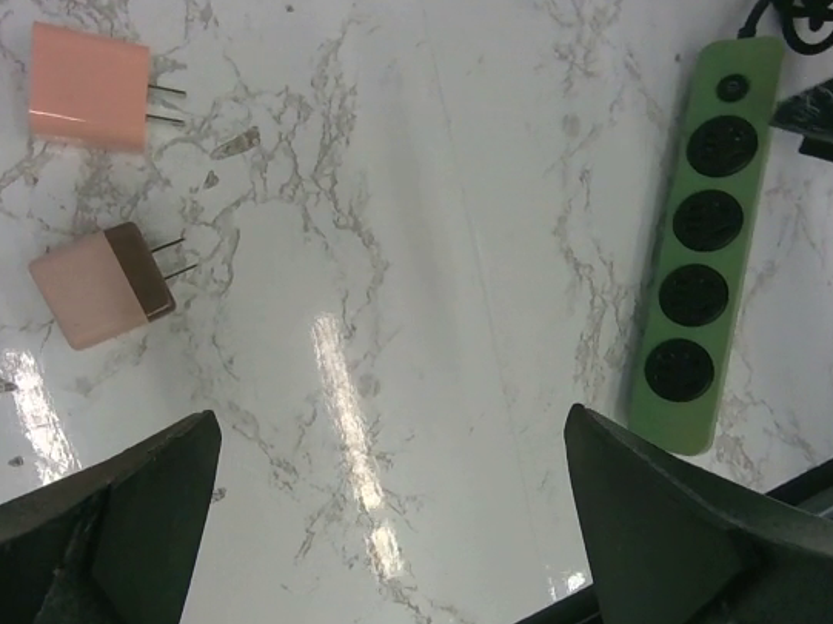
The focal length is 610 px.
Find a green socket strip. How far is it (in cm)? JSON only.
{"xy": [698, 282], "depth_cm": 35.1}
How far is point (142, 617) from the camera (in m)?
0.105
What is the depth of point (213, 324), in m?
0.286
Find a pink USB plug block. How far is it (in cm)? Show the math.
Position in the image: (88, 97)
Endpoints: (95, 147), (113, 39)
Size in pixels = √((113 − 95)² + (147 − 39)²) = 109 px
Physical size ≈ 4.3 cm
Distance = focal length × physical size / size in pixels = 610 × 4.3 / 109 = 24.1 cm
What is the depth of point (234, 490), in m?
0.296
